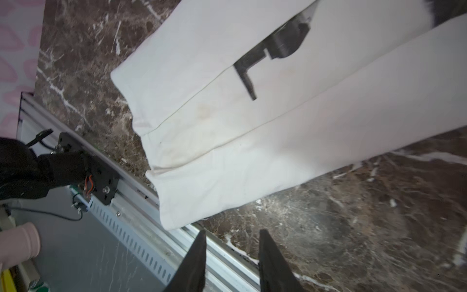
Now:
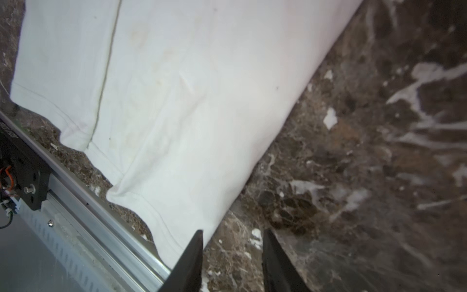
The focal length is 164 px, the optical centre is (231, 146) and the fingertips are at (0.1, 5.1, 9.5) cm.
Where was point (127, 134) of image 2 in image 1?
[170, 148]
